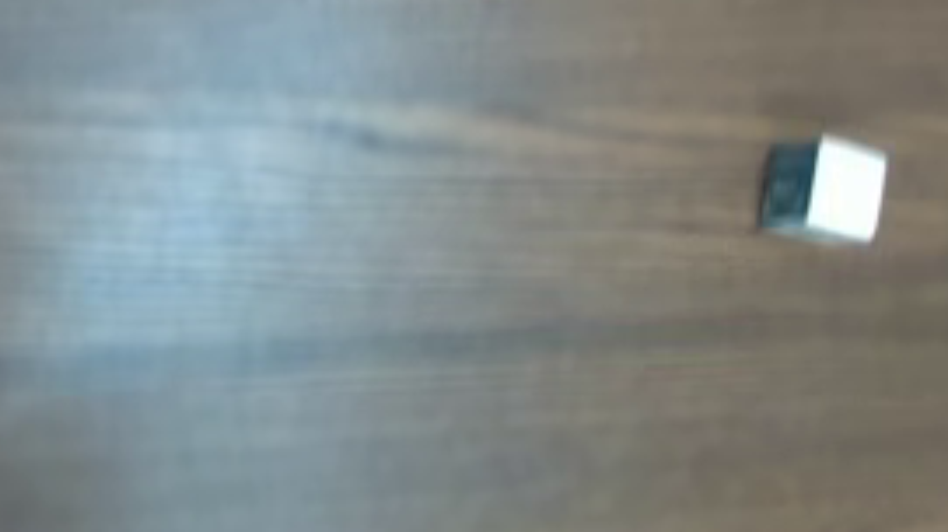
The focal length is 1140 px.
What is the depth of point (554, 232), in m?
0.387
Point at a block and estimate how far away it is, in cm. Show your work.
Position in the image: (823, 176)
Opposite edges: (769, 181), (883, 197)
Span in the image = √((883 − 769)² + (197 − 181)²) = 115 px
Actual span ≈ 4.1 cm
Depth = focal length × actual span / span in the image = 1140 × 4.1 / 115 = 40.6 cm
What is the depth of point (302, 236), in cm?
35.1
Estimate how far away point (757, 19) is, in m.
0.417
